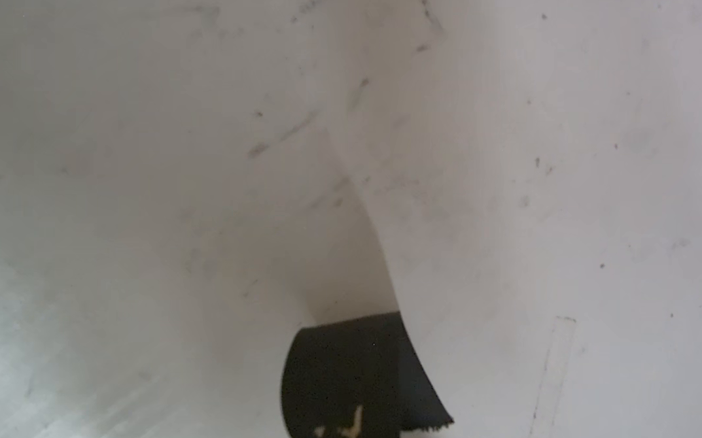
How far off is pixel (x=144, y=7) from whoever took this picture? A rough figure will do.
Answer:
0.11 metres.
So how far away from us is pixel (x=393, y=164) in this picture? A rough figure will do.
Answer:
0.14 metres.
Which sits closer to the camera, pixel (x=216, y=345) or pixel (x=626, y=154), in this frame?
Answer:
Pixel (x=216, y=345).
Which is farther away in this picture, pixel (x=133, y=297) or pixel (x=437, y=25)?
Answer:
Pixel (x=437, y=25).
